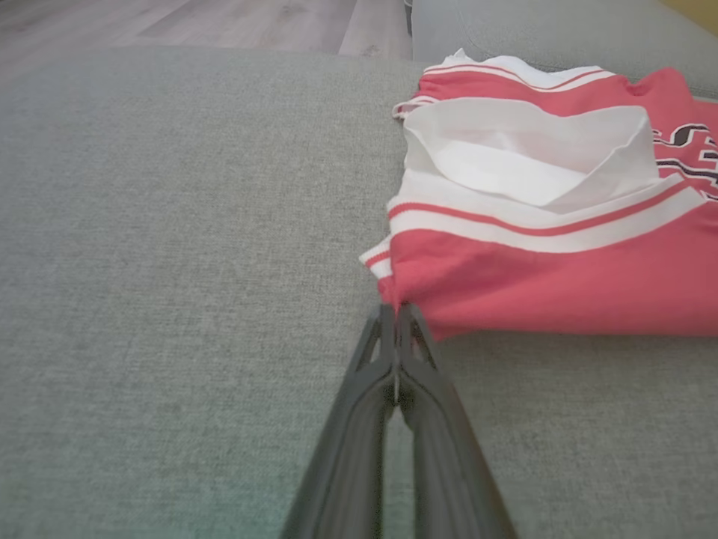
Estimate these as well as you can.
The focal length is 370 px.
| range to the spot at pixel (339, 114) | 9.2 inches |
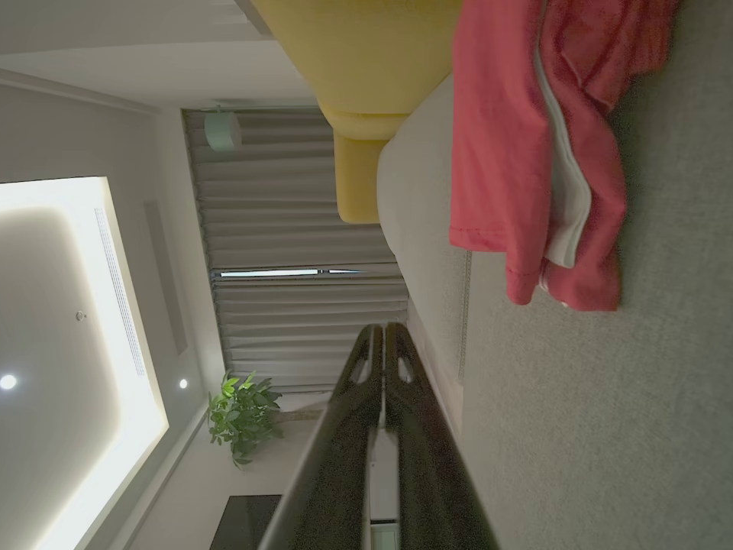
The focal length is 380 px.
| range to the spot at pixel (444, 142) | 23.9 inches |
